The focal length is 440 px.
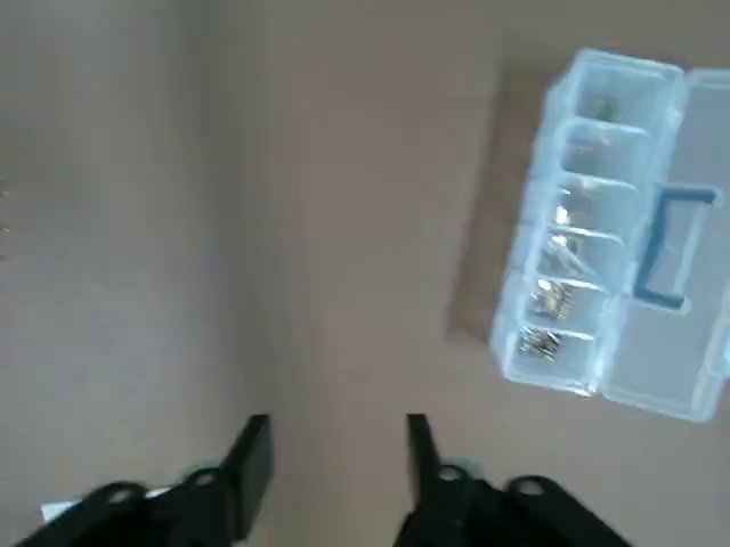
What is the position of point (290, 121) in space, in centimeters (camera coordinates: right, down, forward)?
(-9.5, -19.3, 55.1)

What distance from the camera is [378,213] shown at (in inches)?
22.24

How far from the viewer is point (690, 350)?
0.577 metres

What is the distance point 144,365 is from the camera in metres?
0.605

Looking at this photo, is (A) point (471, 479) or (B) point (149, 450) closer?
(A) point (471, 479)

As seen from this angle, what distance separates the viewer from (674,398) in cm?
58.8

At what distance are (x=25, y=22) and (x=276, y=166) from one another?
0.352m

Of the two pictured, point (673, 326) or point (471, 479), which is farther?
point (673, 326)

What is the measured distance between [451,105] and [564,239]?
212mm

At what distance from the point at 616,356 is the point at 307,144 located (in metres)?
0.489

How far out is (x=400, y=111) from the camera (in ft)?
1.787

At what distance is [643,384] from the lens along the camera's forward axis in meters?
0.586

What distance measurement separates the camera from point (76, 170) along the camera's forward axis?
0.568 meters

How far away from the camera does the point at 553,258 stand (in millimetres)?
498

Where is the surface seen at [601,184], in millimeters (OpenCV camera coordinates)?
(259, -101, 484)

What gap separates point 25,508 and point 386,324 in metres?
0.595

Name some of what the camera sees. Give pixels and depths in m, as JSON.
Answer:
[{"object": "box", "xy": [611, 245], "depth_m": 0.482}]

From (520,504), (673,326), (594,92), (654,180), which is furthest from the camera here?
(673,326)
